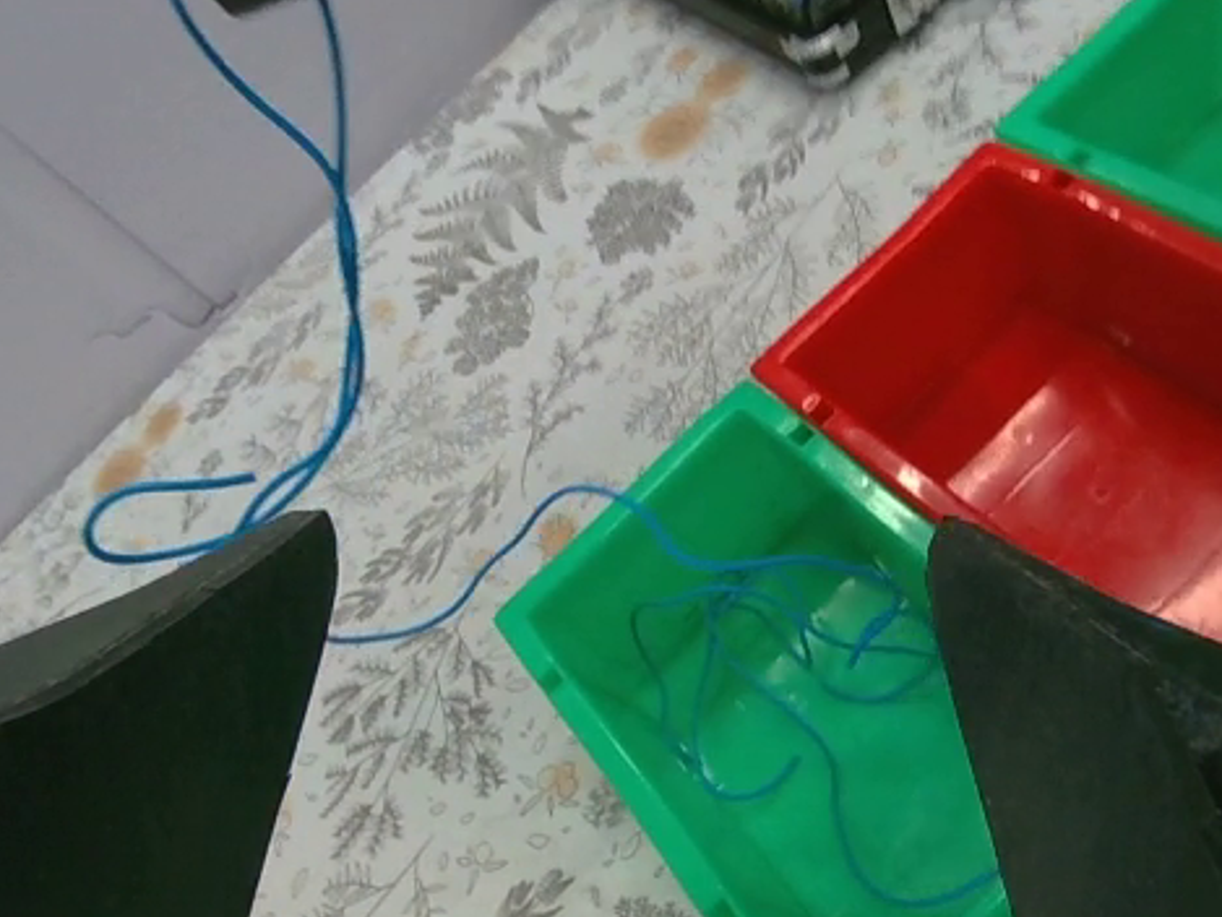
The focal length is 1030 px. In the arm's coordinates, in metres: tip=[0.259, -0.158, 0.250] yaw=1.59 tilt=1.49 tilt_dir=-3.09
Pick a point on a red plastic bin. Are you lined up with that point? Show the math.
Red plastic bin: pixel (1197, 428)
Going straight down, the gripper lands at: (931, 855)
Offset right in the image ≈ 0.112 m
Offset up in the image ≈ 0.129 m
Image right, in the arm's axes = (cos(yaw), sin(yaw)) = (cos(1.59), sin(1.59)) = (-0.019, 1.000)
Image up, in the arm's axes = (-sin(yaw), cos(yaw)) = (-1.000, -0.019)
Move = offset right × image right + offset up × image up = 0.112 × (-0.019, 1.000) + 0.129 × (-1.000, -0.019) = (-0.131, 0.110) m
New position = tip + move = (0.259, -0.158) + (-0.131, 0.110) = (0.128, -0.048) m
Length of the move = √((-0.131)² + 0.110²) = 0.171 m
Lined up (within 0.02 m)? 0.171 ≥ 0.02, so no
